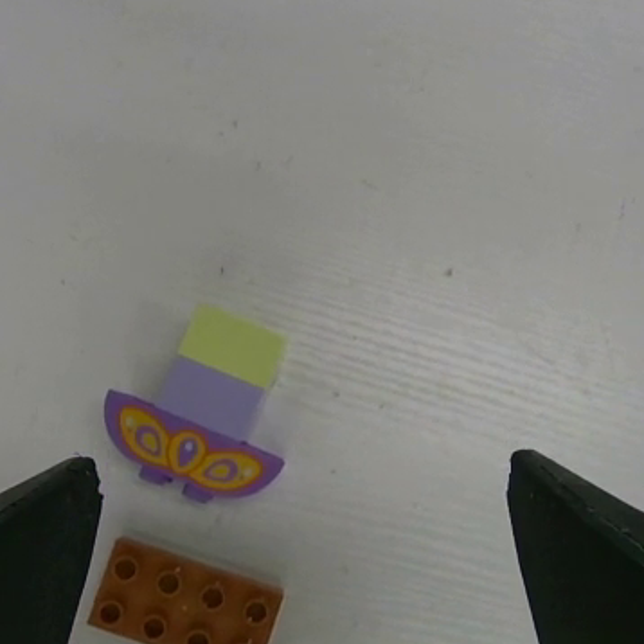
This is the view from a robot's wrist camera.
From the camera's view, which side of the gripper is the orange-brown lego at (186, 607) not on, left or right? Format: JSON
Answer: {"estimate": "right"}
For the green brick at (222, 340) to be kept by the crop, which half of the frame should be trimmed off, left or right? Format: JSON
Answer: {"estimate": "right"}
If this photo were flipped upside down, would the green brick at (222, 340) appear above the orange-brown lego at (186, 607)? Format: JSON
Answer: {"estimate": "no"}
